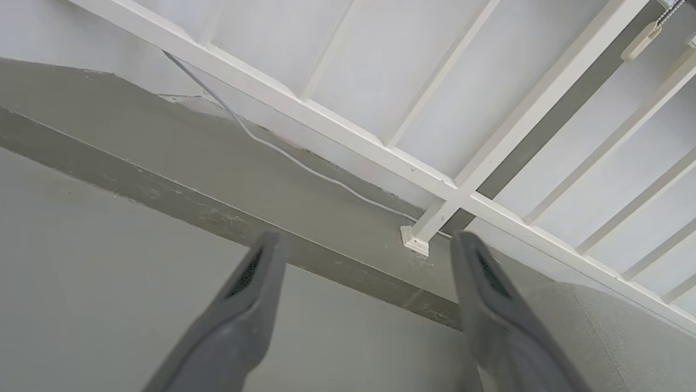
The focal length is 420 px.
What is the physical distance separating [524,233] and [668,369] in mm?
440

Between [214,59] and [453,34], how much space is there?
0.533m

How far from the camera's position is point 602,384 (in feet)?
1.755

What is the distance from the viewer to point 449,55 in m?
0.751

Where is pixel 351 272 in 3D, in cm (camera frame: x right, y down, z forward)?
(0.8, 15.7, 84.6)

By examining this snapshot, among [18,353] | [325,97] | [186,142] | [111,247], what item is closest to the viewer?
[18,353]

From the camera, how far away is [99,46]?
0.809m

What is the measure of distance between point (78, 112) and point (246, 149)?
12.43 inches

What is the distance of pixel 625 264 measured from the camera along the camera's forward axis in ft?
3.711

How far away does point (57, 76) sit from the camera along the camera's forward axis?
2.520 feet

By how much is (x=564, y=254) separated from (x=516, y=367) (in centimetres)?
107.4

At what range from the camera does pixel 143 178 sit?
716 mm

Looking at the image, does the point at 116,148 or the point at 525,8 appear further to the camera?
the point at 525,8

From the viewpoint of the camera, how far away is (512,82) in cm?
102.5

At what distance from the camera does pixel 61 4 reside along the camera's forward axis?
0.715 m

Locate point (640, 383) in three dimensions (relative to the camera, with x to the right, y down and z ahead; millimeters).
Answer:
(390, 249, 525)

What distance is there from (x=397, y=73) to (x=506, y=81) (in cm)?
26.8

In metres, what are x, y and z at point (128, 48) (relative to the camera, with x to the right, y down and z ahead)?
(-0.438, -0.296, 0.848)

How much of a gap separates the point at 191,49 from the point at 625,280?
1177 mm

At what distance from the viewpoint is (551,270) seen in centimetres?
124.6

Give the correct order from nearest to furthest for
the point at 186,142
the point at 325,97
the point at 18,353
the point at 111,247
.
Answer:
the point at 18,353 → the point at 111,247 → the point at 186,142 → the point at 325,97

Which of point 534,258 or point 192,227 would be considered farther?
point 534,258
